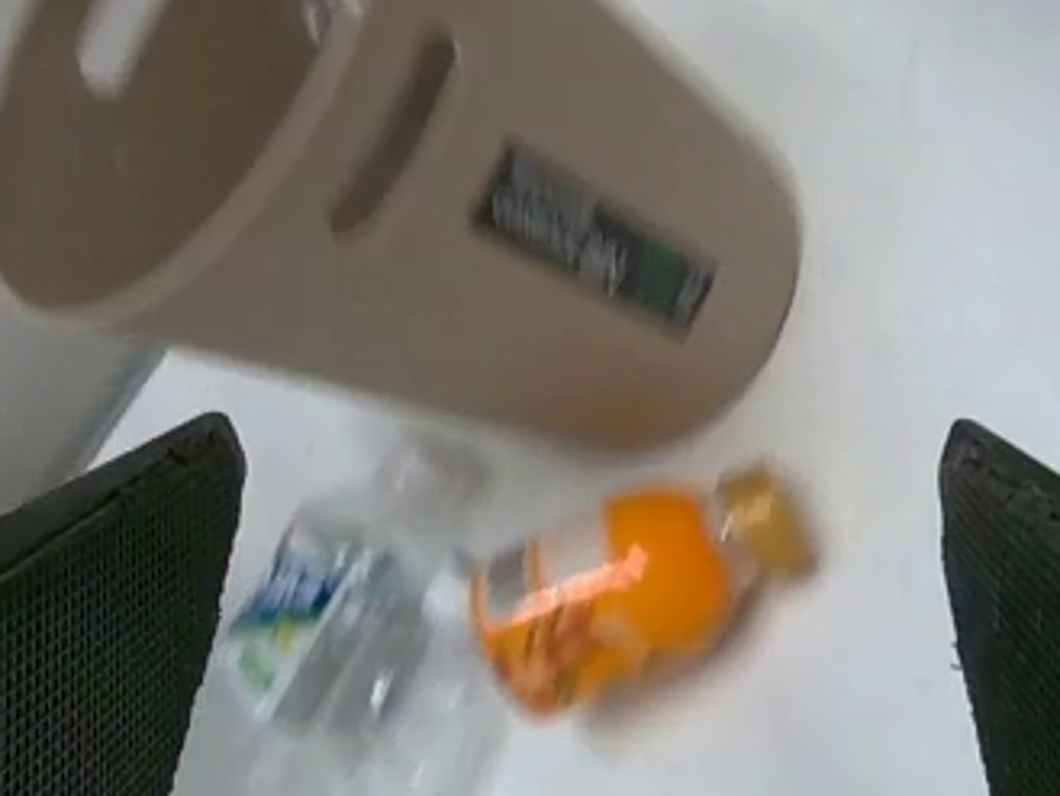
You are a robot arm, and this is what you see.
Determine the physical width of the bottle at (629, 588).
5.8 cm.
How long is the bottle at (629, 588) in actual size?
12.2 cm.
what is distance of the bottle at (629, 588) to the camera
44.1 cm.
